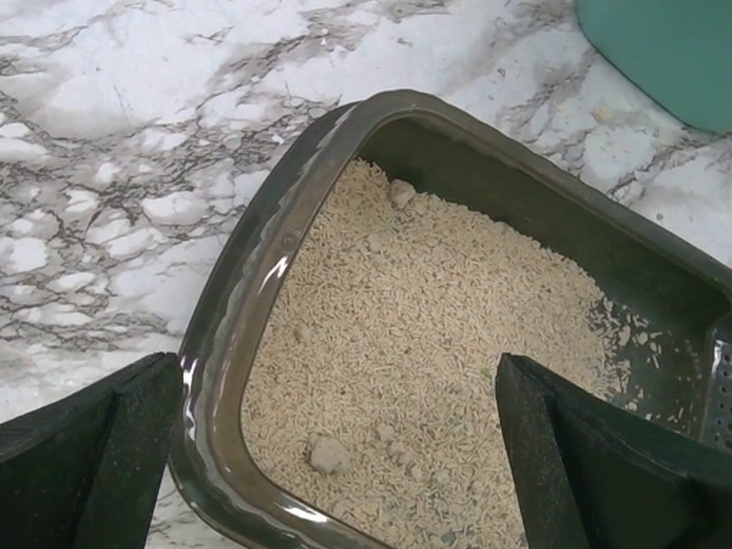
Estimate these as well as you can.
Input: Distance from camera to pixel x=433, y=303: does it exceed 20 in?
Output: No
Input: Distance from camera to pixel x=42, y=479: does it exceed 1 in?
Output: Yes
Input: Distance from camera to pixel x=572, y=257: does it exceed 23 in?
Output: No
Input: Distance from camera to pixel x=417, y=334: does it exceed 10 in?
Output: Yes
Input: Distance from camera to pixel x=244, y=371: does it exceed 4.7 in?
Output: Yes
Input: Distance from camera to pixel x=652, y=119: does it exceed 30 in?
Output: No
